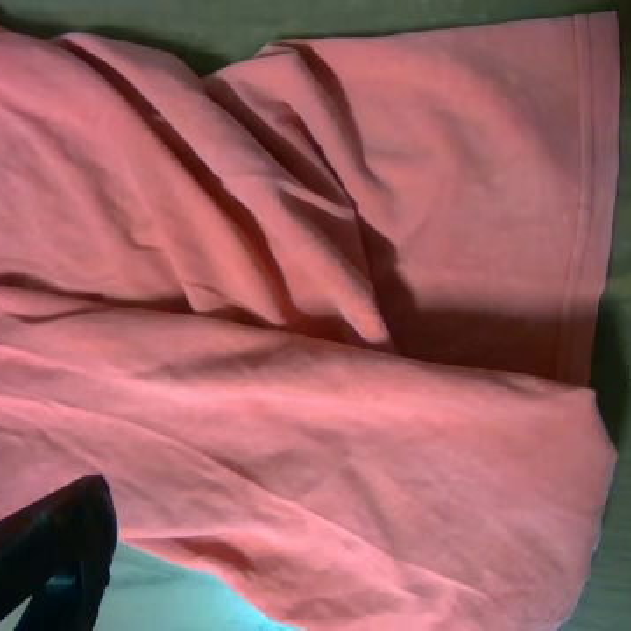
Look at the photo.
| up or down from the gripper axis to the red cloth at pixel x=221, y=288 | down |
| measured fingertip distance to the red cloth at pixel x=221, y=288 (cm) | 22.2 |
